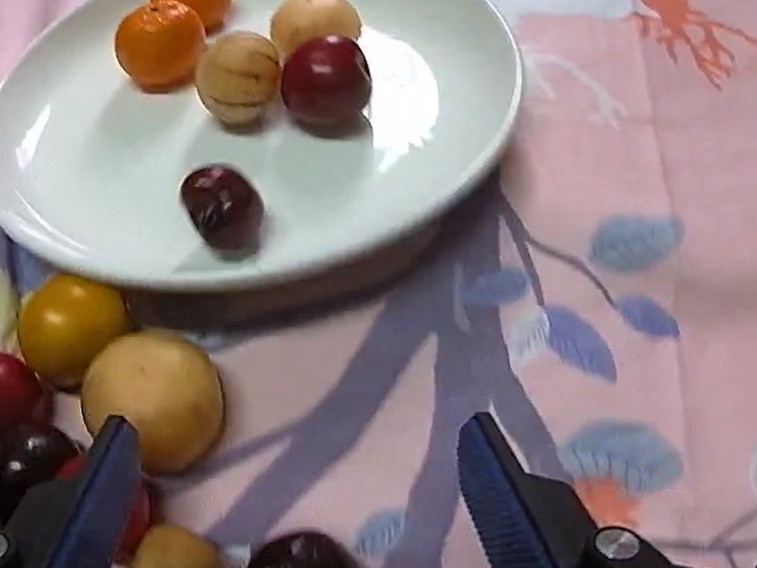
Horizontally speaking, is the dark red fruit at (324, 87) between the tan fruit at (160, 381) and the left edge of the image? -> no
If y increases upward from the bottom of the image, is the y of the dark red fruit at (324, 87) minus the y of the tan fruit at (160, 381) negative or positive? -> positive
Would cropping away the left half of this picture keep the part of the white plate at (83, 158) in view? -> no
